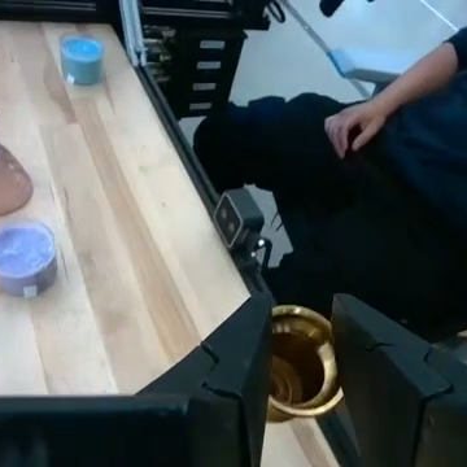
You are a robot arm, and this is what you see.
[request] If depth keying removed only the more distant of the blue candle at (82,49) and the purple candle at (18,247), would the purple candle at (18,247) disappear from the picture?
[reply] no
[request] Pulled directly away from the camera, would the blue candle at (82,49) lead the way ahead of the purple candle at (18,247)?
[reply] yes
